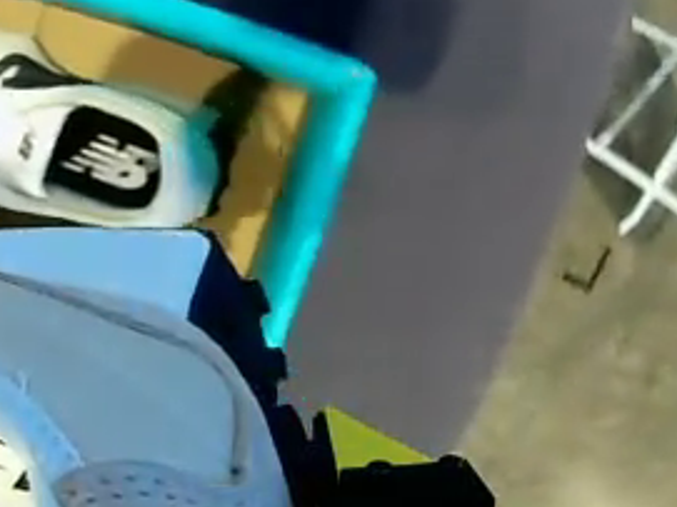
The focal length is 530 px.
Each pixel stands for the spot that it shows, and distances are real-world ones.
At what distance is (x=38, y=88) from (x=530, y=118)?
0.365m

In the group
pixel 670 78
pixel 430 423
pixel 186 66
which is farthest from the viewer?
pixel 670 78

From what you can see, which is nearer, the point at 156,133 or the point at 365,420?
the point at 156,133

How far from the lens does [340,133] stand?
0.243 meters

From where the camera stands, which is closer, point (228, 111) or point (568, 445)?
point (228, 111)

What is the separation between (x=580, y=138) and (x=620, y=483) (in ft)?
6.242

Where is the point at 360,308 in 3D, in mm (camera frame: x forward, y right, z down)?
(426, 18, 44)

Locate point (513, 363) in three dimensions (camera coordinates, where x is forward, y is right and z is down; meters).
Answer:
(1.438, 0.503, 0.318)

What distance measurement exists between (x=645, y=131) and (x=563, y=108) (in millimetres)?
1136

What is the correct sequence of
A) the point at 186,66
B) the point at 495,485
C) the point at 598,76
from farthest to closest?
the point at 495,485 > the point at 598,76 > the point at 186,66

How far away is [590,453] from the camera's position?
64.47 inches

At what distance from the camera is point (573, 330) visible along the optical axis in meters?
1.451

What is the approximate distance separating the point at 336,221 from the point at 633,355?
5.088ft

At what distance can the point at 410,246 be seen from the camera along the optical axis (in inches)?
16.48

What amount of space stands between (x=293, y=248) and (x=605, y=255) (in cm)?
138.3

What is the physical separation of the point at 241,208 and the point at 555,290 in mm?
1232

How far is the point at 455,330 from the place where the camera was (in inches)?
17.69

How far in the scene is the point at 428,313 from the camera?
1.441ft

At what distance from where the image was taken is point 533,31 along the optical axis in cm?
38.7

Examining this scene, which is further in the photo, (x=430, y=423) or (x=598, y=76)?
(x=430, y=423)

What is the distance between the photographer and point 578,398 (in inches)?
60.54

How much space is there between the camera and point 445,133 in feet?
1.305

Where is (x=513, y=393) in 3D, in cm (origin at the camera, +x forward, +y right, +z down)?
(147.2, 52.1, 41.7)
